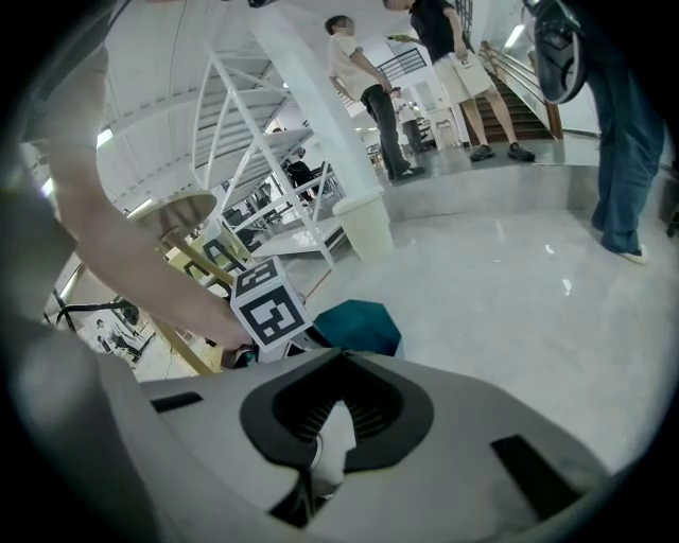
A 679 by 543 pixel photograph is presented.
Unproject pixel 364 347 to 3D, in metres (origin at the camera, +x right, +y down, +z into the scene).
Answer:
(0.073, 0.251, 0.455)

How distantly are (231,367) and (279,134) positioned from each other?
1305 millimetres

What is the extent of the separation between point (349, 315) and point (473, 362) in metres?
0.412

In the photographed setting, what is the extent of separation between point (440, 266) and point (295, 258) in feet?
4.802

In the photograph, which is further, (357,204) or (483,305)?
(357,204)

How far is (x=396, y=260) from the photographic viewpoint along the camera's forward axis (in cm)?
93.1

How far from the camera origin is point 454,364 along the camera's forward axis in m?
0.381

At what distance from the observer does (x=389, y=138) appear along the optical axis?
1.139 m

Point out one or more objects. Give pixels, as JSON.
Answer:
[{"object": "pale floor", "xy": [499, 308]}]

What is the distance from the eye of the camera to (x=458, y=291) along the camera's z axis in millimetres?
572

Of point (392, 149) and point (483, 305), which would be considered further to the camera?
point (392, 149)

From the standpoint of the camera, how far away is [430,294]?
63.4cm

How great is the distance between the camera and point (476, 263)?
2.032ft

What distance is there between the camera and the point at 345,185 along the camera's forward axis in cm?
123.6

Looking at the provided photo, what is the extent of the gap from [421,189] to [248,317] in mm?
1313

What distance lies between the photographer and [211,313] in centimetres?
16.4

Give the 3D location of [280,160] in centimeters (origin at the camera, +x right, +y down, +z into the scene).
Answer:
(-65.2, -114.3, 150.4)

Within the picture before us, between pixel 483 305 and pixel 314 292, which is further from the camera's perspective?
pixel 314 292
